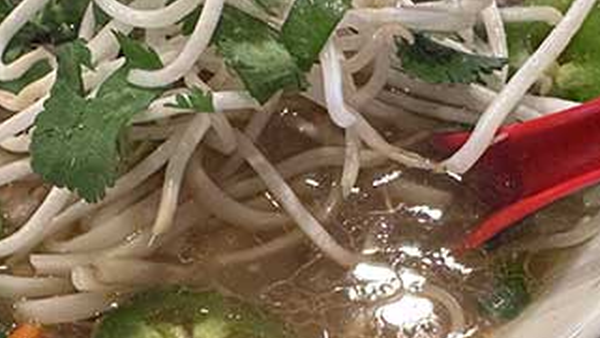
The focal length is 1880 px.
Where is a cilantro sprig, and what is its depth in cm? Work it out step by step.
Location: (89, 126)
Edges: (53, 183), (143, 44)
Size in the image = √((143 − 53)² + (183 − 44)²) = 166 px
Physical size ≈ 3.3 cm
Depth = focal length × physical size / size in the image = 1880 × 3.3 / 166 = 37.4 cm
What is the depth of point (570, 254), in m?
0.39
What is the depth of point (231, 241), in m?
0.40
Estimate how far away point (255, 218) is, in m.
0.40
